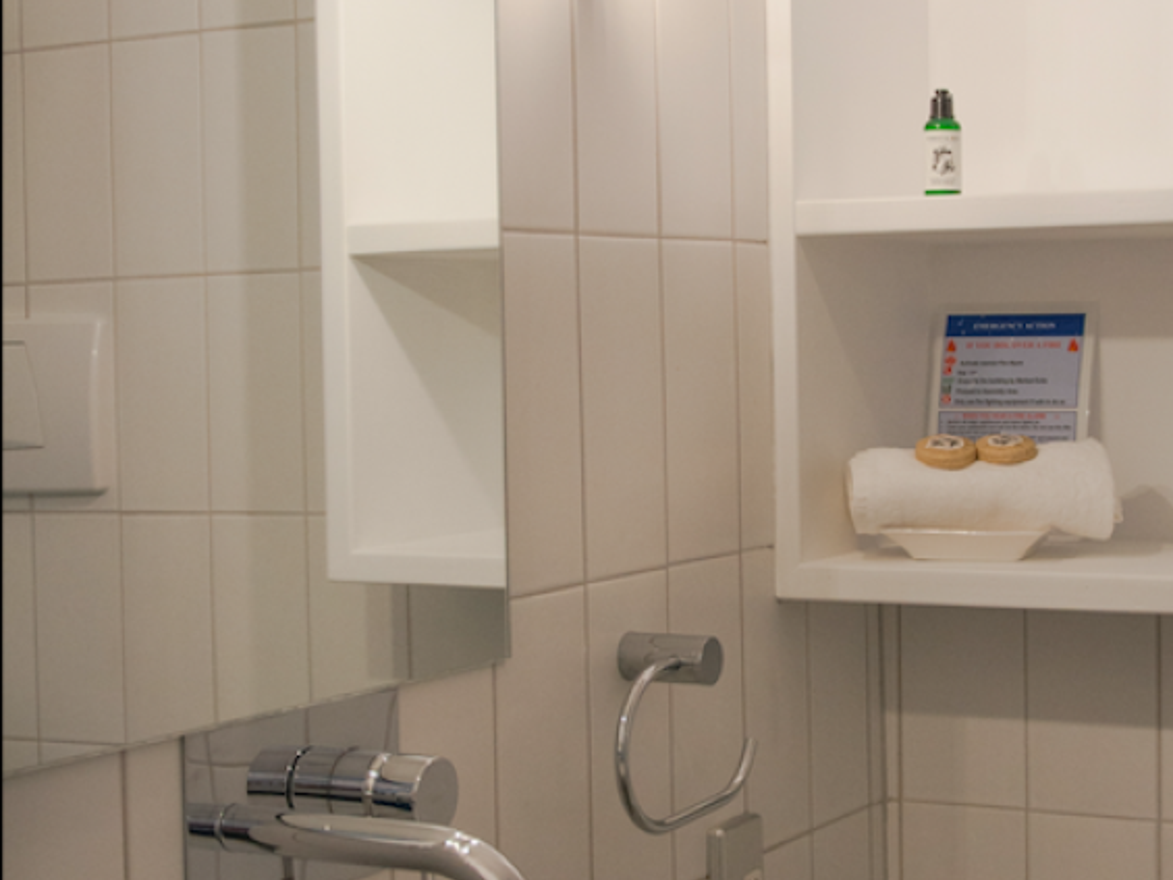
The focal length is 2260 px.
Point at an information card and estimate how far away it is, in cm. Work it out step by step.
Location: (1012, 376)
Edge pixels: (937, 376), (1088, 374)
Size in pixels = √((1088 − 937)² + (376 − 374)²) = 151 px
Physical size ≈ 13.3 cm
Depth = focal length × physical size ÷ size in pixels = 2260 × 13.3 ÷ 151 = 199.1 cm
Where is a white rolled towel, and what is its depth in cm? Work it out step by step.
Location: (987, 492)
Edge pixels: (848, 492), (1113, 492)
Size in pixels = 1113 − 848 = 265 px
Physical size ≈ 20.9 cm
Depth = focal length × physical size ÷ size in pixels = 2260 × 20.9 ÷ 265 = 178.2 cm
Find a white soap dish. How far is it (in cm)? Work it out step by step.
Location: (966, 544)
Edge pixels: (883, 534), (1037, 544)
Size in pixels = √((1037 − 883)² + (544 − 534)²) = 154 px
Physical size ≈ 12.3 cm
Depth = focal length × physical size ÷ size in pixels = 2260 × 12.3 ÷ 154 = 180.5 cm
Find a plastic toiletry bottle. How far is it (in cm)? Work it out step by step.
Location: (941, 146)
Edge pixels: (941, 90), (941, 194)
Size in pixels = 194 − 90 = 104 px
Physical size ≈ 8.4 cm
Depth = focal length × physical size ÷ size in pixels = 2260 × 8.4 ÷ 104 = 182.5 cm
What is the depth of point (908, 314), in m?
2.001
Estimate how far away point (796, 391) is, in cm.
180.8
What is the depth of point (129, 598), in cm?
127.4
